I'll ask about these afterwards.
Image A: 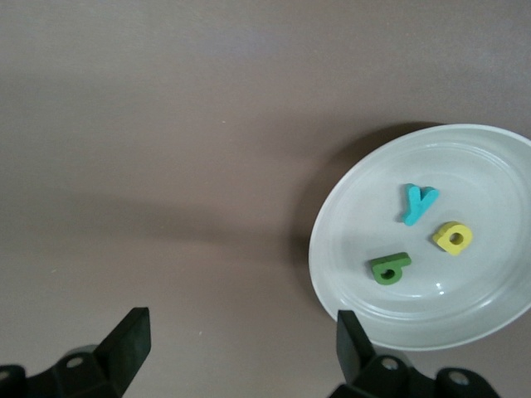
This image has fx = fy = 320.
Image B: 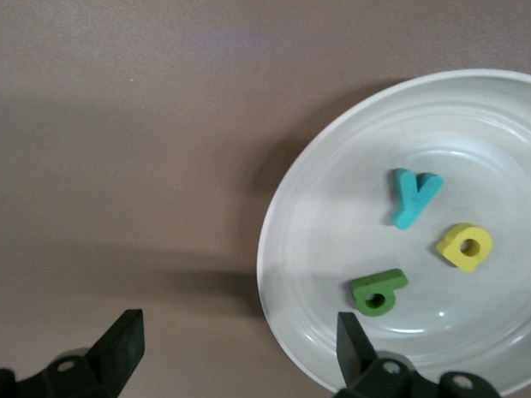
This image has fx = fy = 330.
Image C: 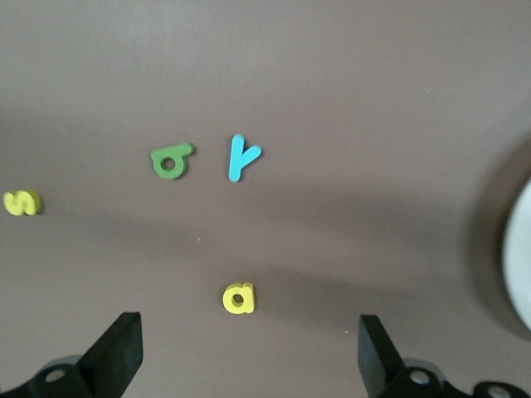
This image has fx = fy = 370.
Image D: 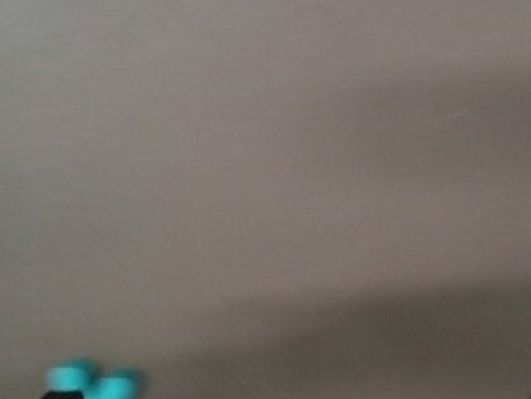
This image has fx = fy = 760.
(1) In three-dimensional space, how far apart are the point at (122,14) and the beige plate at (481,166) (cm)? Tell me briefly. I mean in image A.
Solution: approx 27.9cm
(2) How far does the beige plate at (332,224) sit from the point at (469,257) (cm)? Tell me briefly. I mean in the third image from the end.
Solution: Just about 8.2cm.
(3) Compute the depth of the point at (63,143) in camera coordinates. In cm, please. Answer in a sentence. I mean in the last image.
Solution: I'd estimate 24.1cm.
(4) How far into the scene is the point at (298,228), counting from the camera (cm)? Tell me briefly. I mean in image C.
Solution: About 29.8cm.
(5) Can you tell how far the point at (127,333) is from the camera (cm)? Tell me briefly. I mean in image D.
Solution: About 25.1cm from the camera.
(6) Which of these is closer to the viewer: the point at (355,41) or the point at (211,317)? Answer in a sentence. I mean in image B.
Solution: The point at (355,41) is closest.
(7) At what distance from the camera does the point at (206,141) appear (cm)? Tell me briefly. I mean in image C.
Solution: Roughly 28.8cm.
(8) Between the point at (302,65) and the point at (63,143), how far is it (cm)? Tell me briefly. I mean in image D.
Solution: Looks like 7.8cm.
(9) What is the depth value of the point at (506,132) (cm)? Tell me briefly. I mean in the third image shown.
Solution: Looks like 26.8cm.
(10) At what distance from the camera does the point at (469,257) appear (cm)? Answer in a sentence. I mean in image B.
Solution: I'd say 18.8cm.
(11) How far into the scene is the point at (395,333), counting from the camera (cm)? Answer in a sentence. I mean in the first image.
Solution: The point at (395,333) sits about 28.8cm away.
